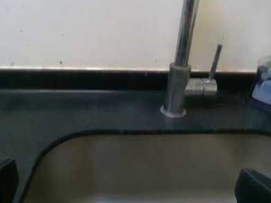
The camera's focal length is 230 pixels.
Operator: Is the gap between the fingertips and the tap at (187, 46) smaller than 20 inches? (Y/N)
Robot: Y
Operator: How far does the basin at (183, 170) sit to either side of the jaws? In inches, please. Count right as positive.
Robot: 2.6
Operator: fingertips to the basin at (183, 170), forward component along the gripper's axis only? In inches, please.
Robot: 5.0
